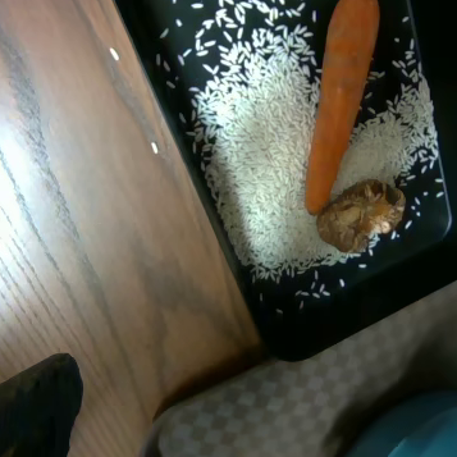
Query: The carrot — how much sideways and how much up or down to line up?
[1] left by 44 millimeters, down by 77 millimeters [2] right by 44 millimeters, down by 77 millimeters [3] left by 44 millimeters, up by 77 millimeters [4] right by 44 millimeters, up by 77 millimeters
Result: 4
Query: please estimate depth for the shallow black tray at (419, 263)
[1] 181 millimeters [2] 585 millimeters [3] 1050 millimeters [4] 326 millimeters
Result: 4
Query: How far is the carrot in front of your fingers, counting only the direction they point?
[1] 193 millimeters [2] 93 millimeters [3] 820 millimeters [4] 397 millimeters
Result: 1
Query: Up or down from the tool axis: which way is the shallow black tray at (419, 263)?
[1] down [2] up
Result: 1
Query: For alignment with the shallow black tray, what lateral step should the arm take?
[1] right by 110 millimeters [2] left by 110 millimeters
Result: 1
